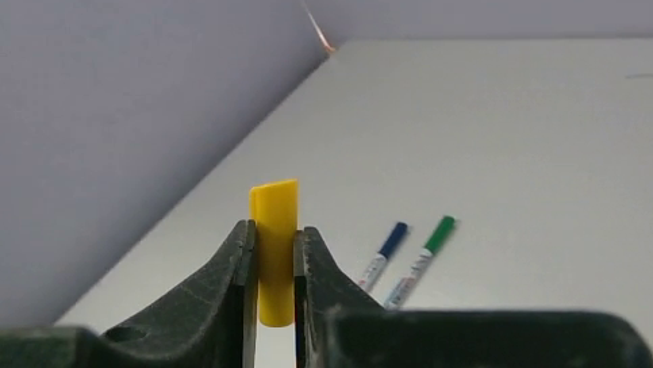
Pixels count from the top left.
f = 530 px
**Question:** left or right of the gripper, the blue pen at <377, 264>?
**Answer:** right

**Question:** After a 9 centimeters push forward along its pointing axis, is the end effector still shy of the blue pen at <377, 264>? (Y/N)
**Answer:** Y.

